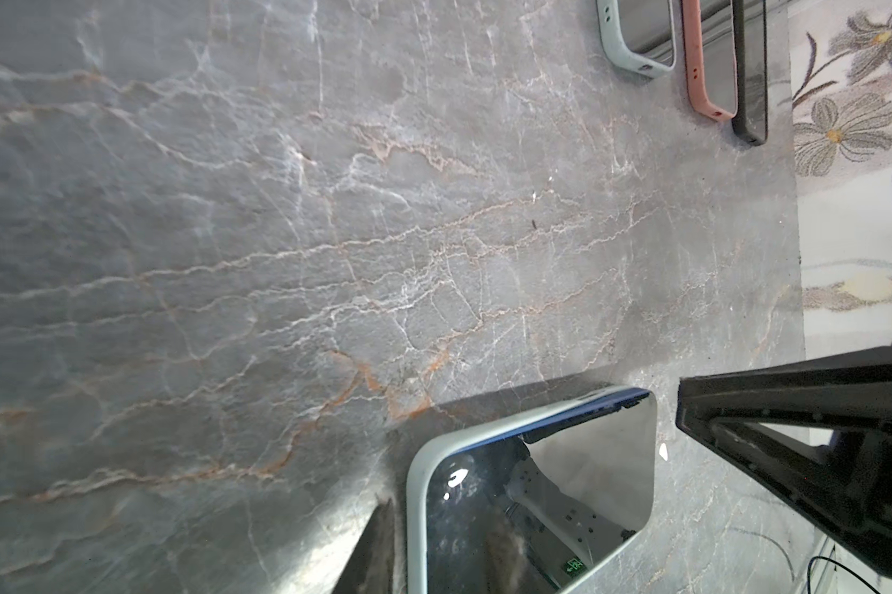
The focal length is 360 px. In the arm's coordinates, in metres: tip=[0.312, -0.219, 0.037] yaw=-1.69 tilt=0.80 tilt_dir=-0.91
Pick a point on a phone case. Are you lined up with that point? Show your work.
Phone case: pixel (715, 112)
Where the gripper would land if lowered vertically: (383, 487)
Error right in the picture: about 0.282 m
Error up in the picture: about 0.213 m
Picture right, in the arm's axes = (cos(yaw), sin(yaw)) = (cos(-1.69), sin(-1.69)) = (-0.119, -0.993)
Picture up, in the arm's axes = (-sin(yaw), cos(yaw)) = (0.993, -0.119)
Move = error right * picture right + error up * picture up = 0.282 * (-0.119, -0.993) + 0.213 * (0.993, -0.119) = (0.178, -0.305) m
New position = tip + move = (0.312, -0.219) + (0.178, -0.305) = (0.490, -0.524) m
Length of the move = sqrt(0.178^2 + (-0.305)^2) = 0.353 m
Lined up (within 0.02 m)? 0.353 >= 0.02, so no
